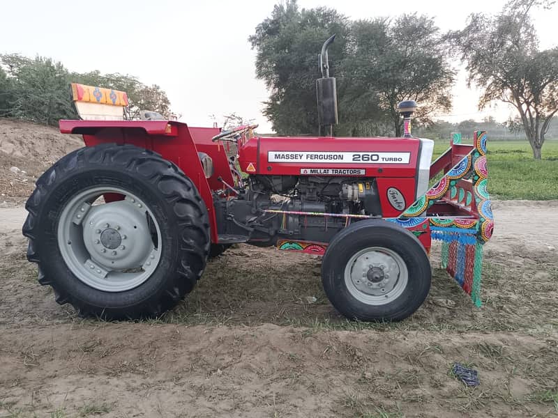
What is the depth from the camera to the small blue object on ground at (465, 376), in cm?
251.8
